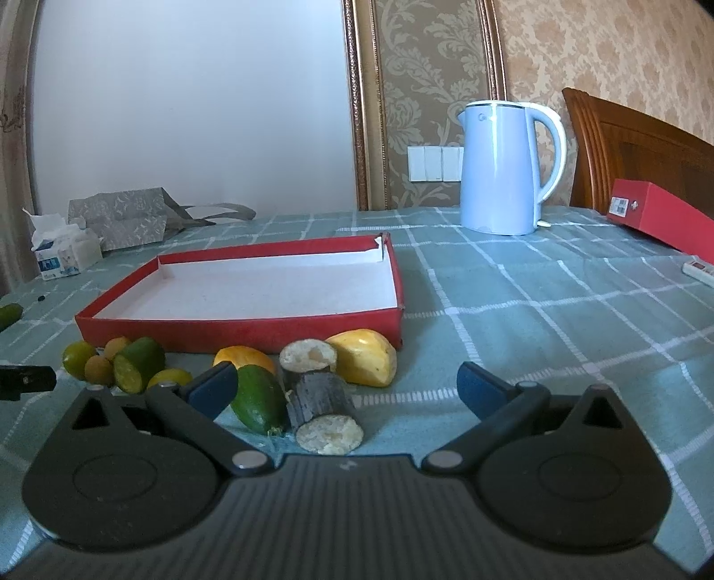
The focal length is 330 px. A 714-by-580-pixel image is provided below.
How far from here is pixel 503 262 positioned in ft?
1.299

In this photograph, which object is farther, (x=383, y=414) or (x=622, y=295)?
(x=622, y=295)

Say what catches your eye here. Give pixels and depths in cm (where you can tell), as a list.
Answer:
- green avocado-like fruit [260, 396]: 16.7 cm
- red box [660, 214]
- empty red tray [241, 328]: 23.3 cm
- pale blue kettle [504, 167]: 48.6 cm

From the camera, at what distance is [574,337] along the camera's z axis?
0.228 m

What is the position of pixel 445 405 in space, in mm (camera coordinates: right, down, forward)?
(59, 73, 184)

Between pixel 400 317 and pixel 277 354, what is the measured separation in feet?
0.313

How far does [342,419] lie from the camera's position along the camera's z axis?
0.149 m

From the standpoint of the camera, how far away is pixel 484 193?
51.6 cm

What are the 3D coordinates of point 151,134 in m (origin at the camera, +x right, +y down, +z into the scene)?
(-0.590, -0.450, 0.801)

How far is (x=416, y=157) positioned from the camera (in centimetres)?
76.5

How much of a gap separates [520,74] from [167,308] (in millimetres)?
1006

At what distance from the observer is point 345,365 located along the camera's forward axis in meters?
0.205

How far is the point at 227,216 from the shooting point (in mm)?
767

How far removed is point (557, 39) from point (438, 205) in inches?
27.60

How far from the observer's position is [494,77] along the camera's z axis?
26.70 inches

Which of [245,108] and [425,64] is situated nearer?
[425,64]

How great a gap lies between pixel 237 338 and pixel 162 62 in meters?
0.976

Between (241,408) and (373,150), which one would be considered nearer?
(241,408)
